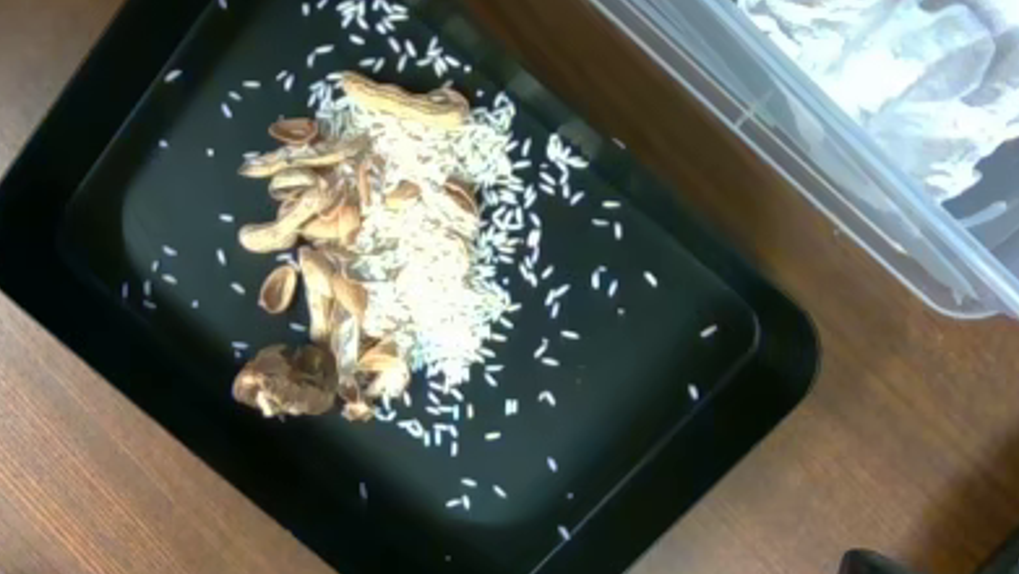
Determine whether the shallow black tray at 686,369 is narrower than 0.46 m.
Yes.

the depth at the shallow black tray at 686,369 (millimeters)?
335 mm.

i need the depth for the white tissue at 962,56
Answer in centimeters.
28.7 cm.

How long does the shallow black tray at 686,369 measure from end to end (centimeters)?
27.6 cm.

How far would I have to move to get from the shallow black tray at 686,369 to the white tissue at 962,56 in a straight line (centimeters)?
14.5 cm.

